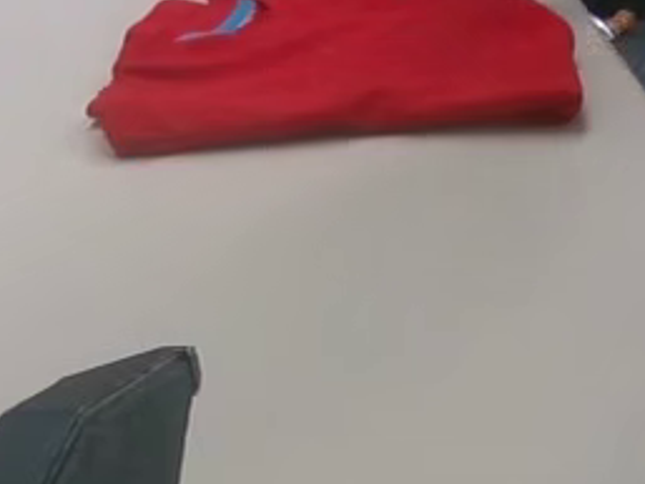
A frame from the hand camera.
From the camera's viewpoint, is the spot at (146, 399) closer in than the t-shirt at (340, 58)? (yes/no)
yes
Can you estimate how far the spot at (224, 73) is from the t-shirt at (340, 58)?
Roughly 5.4 cm.
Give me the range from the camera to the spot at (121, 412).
Maybe 8.2 cm.
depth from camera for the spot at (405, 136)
43.8 cm.
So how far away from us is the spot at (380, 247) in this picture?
The camera is 35.1 cm from the spot at (380, 247).
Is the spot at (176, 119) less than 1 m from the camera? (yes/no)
yes
